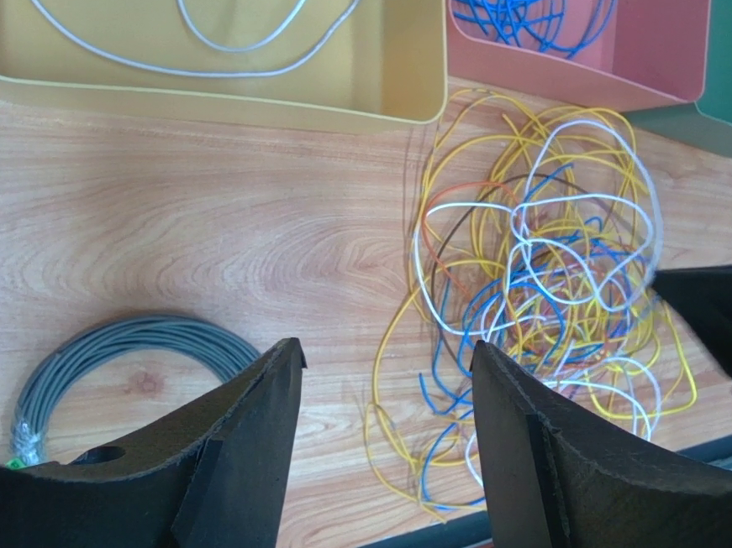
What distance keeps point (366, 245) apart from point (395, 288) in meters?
0.032

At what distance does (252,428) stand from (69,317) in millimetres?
180

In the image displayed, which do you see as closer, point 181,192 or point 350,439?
point 181,192

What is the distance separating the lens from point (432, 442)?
1.130 feet

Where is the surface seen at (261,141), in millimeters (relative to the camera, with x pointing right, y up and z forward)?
(-51, 65, 273)

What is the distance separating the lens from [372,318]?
0.314 m

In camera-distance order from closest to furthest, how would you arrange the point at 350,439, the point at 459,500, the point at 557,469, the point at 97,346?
the point at 557,469, the point at 97,346, the point at 350,439, the point at 459,500

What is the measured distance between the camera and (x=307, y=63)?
0.278 m

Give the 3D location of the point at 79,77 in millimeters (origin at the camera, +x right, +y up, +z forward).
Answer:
(-119, 81, 232)

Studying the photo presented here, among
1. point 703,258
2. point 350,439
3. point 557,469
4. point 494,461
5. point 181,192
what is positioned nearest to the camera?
point 557,469

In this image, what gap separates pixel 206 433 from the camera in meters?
0.084

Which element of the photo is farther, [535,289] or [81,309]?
[535,289]

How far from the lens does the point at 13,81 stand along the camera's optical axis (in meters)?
0.175

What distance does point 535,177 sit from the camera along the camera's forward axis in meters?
0.364

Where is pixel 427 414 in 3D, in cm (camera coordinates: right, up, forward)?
(3.9, -8.8, 34.0)

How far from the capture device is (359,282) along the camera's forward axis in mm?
307

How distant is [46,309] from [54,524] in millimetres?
219

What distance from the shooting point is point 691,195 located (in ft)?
1.492

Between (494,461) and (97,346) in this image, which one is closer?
(494,461)

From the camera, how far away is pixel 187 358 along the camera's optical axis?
0.265m

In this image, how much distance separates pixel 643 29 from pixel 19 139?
0.374 m

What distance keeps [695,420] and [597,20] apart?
0.372 meters

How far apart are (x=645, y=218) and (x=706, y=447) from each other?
0.874 feet
